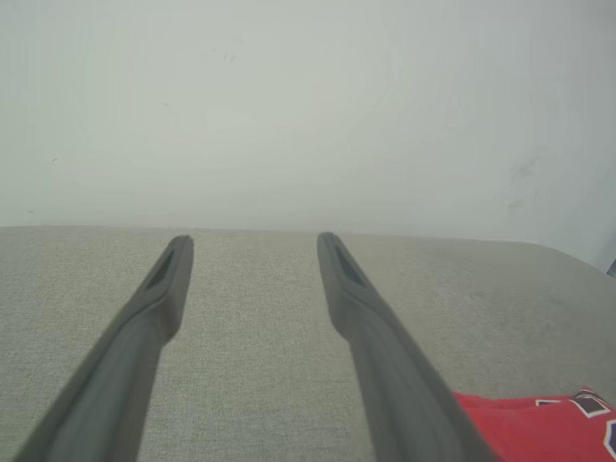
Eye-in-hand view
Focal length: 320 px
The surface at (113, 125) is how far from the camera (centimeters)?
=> 53.3 cm.
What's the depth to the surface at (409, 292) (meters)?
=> 0.404 m.
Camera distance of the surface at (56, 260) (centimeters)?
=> 33.9 cm.
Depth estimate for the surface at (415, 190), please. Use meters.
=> 0.763 m.
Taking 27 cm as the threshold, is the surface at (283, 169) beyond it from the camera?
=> Yep.
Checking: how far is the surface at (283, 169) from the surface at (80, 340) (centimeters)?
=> 48.5 cm.
